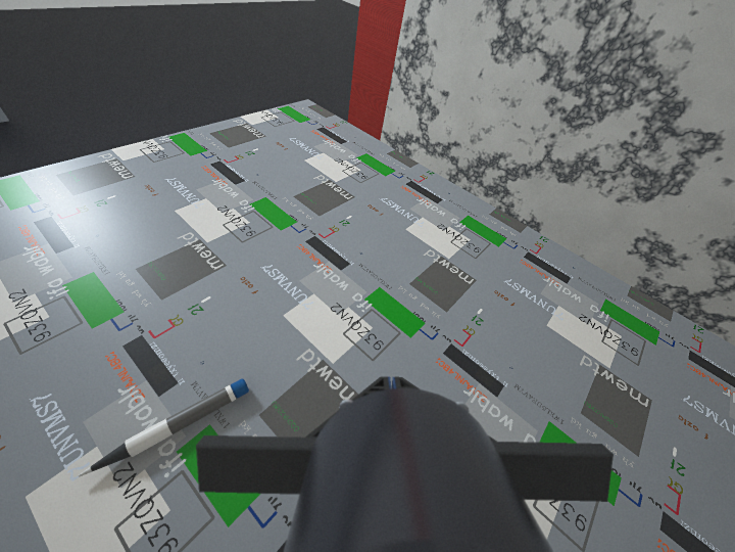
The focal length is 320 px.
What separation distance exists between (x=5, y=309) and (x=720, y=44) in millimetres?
739

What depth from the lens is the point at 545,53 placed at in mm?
485

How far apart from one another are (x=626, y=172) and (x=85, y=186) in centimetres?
69.6

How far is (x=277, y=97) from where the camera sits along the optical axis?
241.4 centimetres

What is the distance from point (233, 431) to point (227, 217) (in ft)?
0.673

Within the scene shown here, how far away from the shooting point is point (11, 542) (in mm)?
156

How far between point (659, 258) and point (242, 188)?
2.062 feet

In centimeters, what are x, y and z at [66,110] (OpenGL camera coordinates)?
(-174.4, 95.7, -188.4)

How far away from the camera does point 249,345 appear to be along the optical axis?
9.43 inches

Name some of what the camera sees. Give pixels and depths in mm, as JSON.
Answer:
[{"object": "pen", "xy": [172, 425], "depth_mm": 190}]

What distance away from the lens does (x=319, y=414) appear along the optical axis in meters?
0.215

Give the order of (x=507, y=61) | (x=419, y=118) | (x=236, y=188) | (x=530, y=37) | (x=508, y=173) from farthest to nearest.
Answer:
(x=419, y=118)
(x=508, y=173)
(x=507, y=61)
(x=530, y=37)
(x=236, y=188)

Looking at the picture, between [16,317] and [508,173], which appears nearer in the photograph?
[16,317]

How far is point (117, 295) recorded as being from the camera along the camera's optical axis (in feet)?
0.818

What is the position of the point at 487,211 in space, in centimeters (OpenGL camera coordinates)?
(14.7, 8.0, -39.8)

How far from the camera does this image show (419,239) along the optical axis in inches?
13.56

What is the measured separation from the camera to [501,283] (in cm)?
32.0

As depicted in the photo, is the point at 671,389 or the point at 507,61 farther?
the point at 507,61
